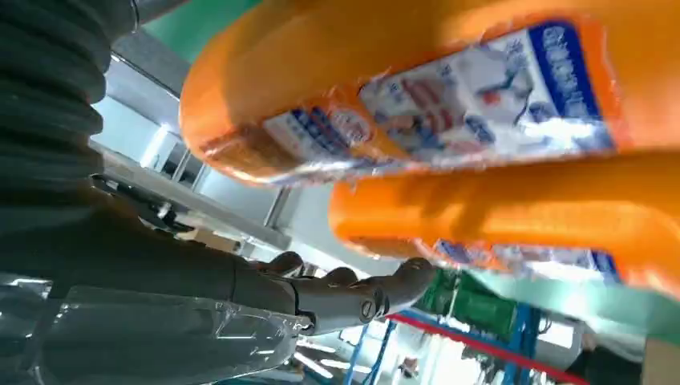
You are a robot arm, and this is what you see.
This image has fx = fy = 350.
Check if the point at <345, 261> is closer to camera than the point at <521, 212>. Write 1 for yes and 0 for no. 0
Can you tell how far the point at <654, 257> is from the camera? In camera coordinates, the point at <654, 257> has a depth of 12.4 cm.
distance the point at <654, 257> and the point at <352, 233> Taking depth into account, the point at <654, 257> and the point at <352, 233> are 16.0 cm apart.
